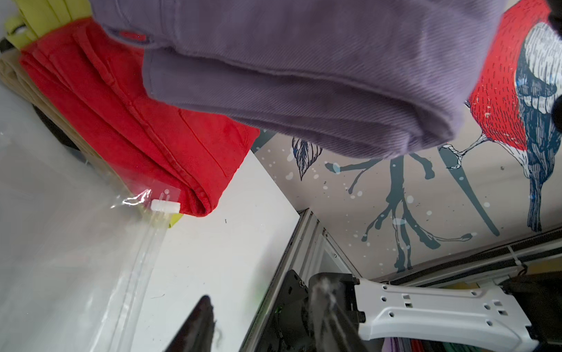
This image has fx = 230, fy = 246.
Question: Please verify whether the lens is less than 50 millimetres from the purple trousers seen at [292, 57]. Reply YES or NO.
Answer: NO

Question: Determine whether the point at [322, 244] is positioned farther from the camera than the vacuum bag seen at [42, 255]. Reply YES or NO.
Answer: YES

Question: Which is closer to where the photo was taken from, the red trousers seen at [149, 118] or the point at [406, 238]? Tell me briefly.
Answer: Going with the red trousers seen at [149, 118].

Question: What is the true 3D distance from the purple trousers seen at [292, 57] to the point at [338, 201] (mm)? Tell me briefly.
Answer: Roughly 571 millimetres.

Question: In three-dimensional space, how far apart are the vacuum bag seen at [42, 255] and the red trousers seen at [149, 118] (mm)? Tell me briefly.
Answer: approx 174 millimetres

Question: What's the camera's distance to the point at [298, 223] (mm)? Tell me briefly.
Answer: Close to 641 millimetres.

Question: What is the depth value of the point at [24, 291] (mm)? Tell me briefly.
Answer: It's 207 millimetres away.

